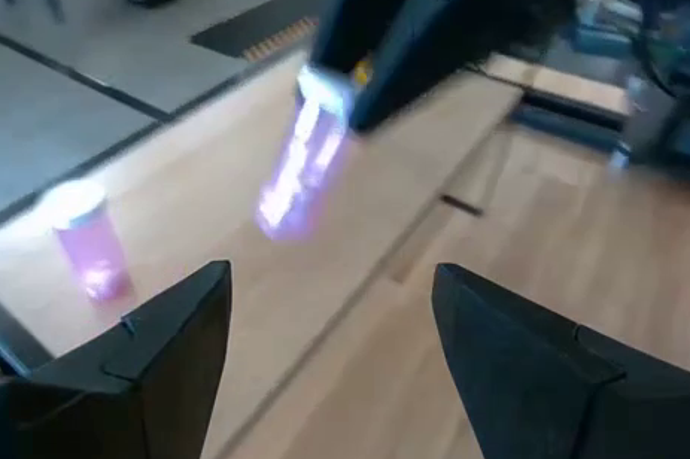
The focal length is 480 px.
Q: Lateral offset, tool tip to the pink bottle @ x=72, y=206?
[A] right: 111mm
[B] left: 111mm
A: [B]
